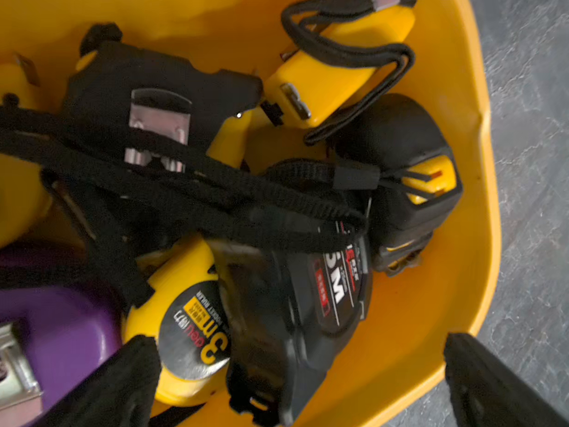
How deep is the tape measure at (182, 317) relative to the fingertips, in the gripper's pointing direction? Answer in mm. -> 21 millimetres
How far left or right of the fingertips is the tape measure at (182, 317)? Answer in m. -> Left 0.043 metres
